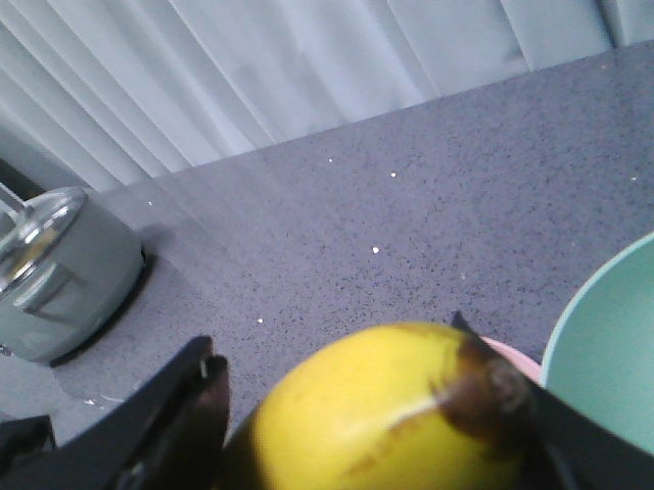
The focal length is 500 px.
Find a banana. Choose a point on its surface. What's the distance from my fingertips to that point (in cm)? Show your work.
Where the fingertips would meet: at (336, 371), depth ≈ 11.7 cm
Banana: at (403, 405), depth ≈ 6.9 cm
Forward = object depth − fingertip depth = 6.9 − 11.7 = -4.8 cm
Right of the fingertips ≈ 0.8 cm
Down from the fingertips ≈ -0.8 cm
Straight-line distance = √(forward² + right² + down²) = √((-4.8)² + 0.8² + (-0.8)²) = 4.9 cm
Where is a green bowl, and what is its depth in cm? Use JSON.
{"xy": [598, 361], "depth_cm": 24.4}
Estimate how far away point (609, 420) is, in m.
0.240
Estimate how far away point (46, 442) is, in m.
0.201
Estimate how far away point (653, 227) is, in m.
0.359
